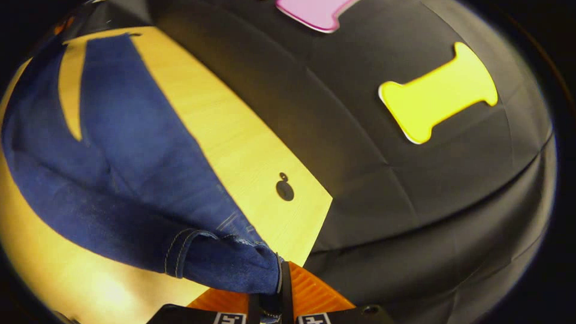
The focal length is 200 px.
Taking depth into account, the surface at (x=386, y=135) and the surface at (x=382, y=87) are 12.0 cm apart.
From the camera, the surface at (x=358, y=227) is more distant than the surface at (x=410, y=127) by 25.3 cm.
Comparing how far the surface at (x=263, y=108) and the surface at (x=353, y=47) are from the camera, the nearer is the surface at (x=353, y=47).
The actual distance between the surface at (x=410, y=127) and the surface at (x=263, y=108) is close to 36.5 cm.
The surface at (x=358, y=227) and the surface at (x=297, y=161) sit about 33.9 cm from each other.
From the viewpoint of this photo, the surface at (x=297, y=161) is 56.9 cm away.
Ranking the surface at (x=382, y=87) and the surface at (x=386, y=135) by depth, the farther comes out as the surface at (x=386, y=135).
